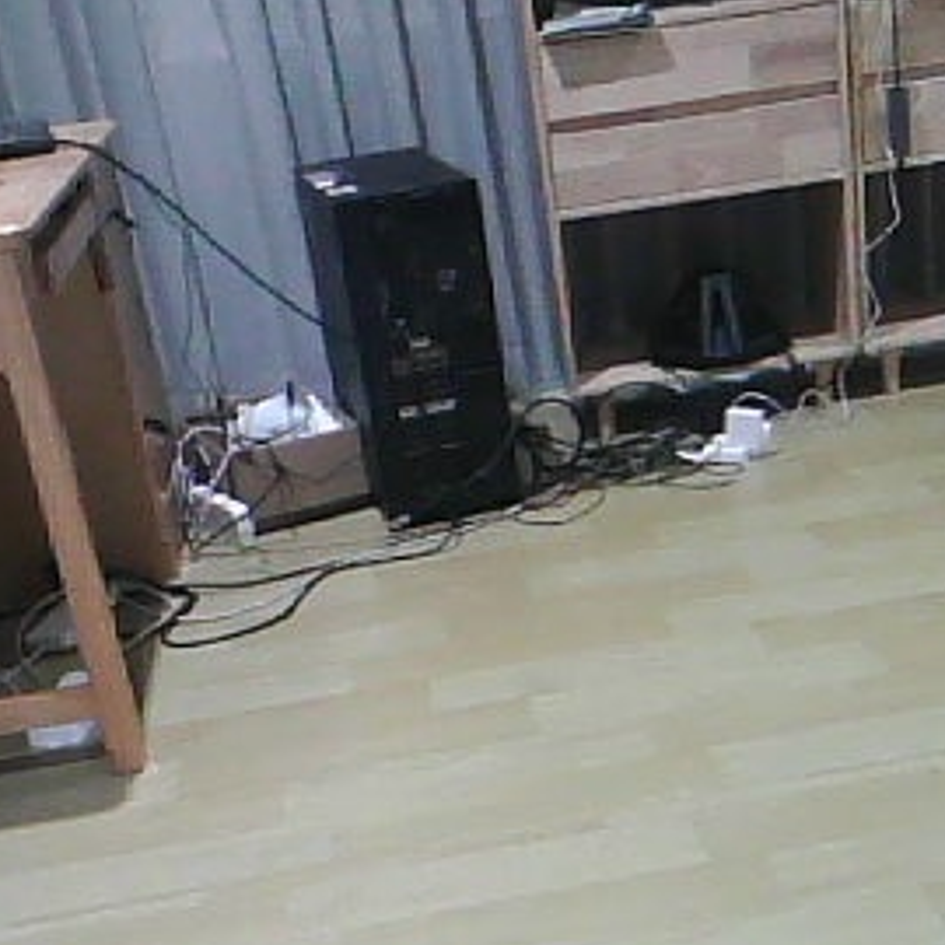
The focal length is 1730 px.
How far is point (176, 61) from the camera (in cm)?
340.9
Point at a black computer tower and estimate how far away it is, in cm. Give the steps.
Position in the image: (397, 239)
Opposite edges: (381, 155), (448, 520)
Span in pixels = √((448 - 381)² + (520 - 155)²) = 371 px
Real span ≈ 66.0 cm
Distance = focal length · real span / span in pixels = 1730 · 66.0 / 371 = 307.8 cm
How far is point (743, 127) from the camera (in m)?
3.212
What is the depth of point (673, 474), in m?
3.199
